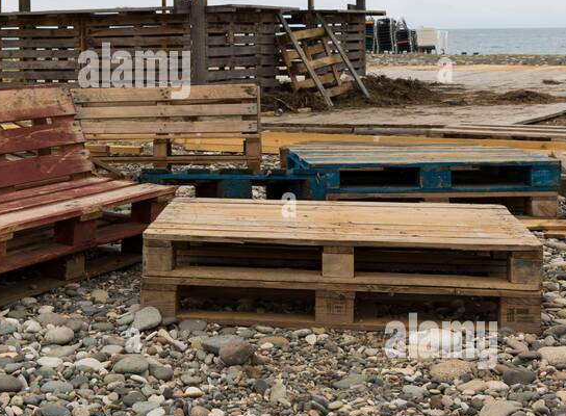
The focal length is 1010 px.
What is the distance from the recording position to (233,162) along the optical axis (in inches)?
312

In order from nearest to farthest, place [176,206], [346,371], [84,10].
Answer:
[346,371]
[176,206]
[84,10]

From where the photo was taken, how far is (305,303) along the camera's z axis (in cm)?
518

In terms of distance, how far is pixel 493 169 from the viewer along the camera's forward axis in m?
7.25

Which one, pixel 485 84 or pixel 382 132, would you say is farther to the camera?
pixel 485 84

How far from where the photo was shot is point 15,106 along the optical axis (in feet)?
19.3

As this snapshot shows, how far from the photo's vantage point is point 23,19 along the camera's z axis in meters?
14.4

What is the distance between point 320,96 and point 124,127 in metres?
7.57

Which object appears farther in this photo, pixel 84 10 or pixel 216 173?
pixel 84 10

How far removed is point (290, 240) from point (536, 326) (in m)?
1.16

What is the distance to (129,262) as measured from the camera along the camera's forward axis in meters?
6.03

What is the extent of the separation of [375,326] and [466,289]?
1.46ft

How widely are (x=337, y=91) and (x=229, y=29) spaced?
2.31 meters

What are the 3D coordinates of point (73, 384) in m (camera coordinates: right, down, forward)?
(-0.84, 0.71, 4.04)

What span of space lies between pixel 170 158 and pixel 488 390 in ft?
13.1

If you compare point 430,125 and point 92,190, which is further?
point 430,125

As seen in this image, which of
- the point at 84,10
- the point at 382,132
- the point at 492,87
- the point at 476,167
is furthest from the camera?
the point at 492,87

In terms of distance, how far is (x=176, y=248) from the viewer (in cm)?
512

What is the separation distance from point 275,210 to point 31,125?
1.76 meters

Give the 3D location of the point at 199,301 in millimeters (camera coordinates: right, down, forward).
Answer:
(-435, 480, 5246)

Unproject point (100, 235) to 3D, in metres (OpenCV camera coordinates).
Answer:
(-1.06, 0.16, 5.80)

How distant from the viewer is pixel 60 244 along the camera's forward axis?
5.54 m

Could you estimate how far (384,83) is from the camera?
17.6 m
